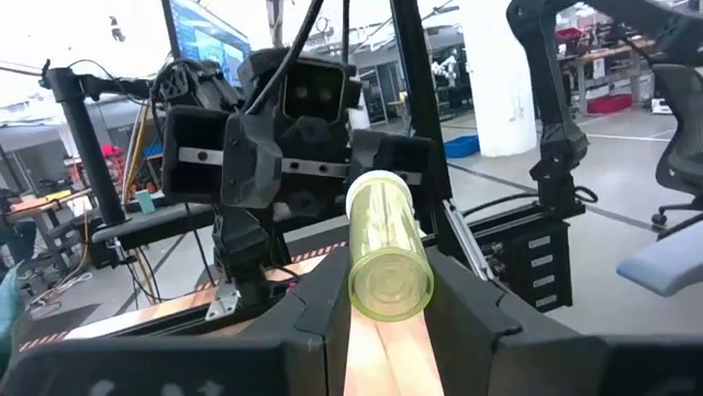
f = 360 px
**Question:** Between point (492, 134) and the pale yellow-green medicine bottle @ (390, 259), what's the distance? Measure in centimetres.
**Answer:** Roughly 418.6 centimetres.

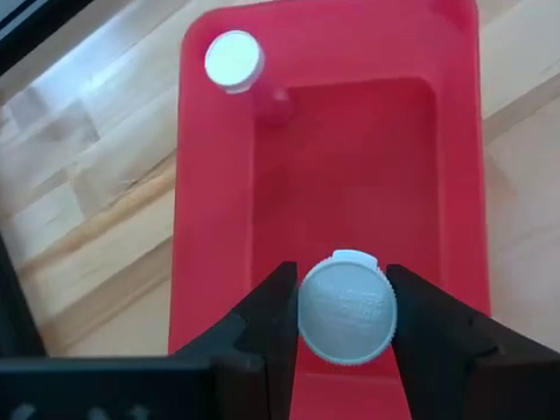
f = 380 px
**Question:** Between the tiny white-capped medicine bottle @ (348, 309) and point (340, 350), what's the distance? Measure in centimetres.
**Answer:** Roughly 1.0 centimetres.

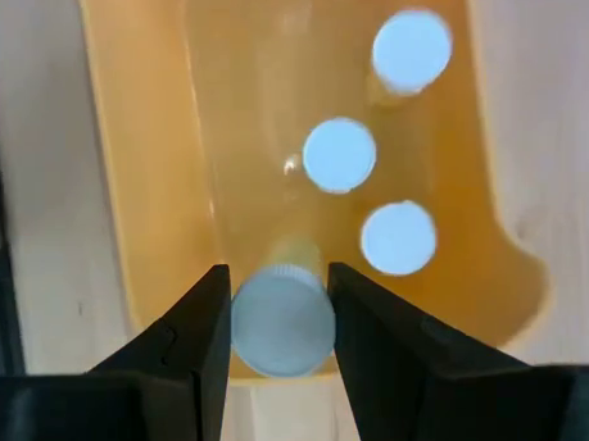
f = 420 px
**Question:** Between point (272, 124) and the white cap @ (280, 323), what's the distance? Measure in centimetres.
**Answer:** Roughly 13.8 centimetres.

